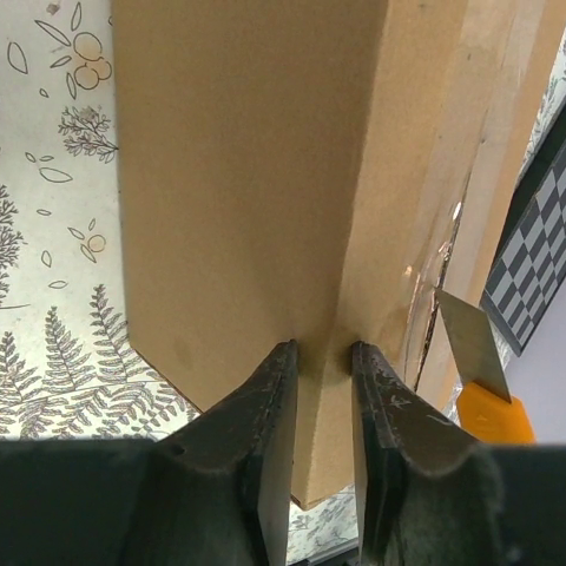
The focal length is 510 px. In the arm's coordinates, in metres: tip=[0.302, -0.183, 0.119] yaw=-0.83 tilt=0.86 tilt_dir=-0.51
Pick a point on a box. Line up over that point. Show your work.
Box: pixel (314, 117)
Where the gripper would land: (142, 232)
Gap right in the picture ~ 0.003 m
Gap up in the picture ~ 0.067 m
Picture right, in the arm's axes = (cos(yaw), sin(yaw)) = (cos(-0.83), sin(-0.83)) = (0.675, -0.738)
Picture up, in the arm's axes = (-sin(yaw), cos(yaw)) = (0.738, 0.675)
Move = gap right * picture right + gap up * picture up = 0.003 * (0.675, -0.738) + 0.067 * (0.738, 0.675) = (0.051, 0.043) m
Goal = tip + move = (0.302, -0.183) + (0.051, 0.043) = (0.353, -0.140) m
Distance to move = sqrt(0.051**2 + 0.043**2) = 0.067 m
Lined up already (within 0.02 m)? 0.067 >= 0.02, so no
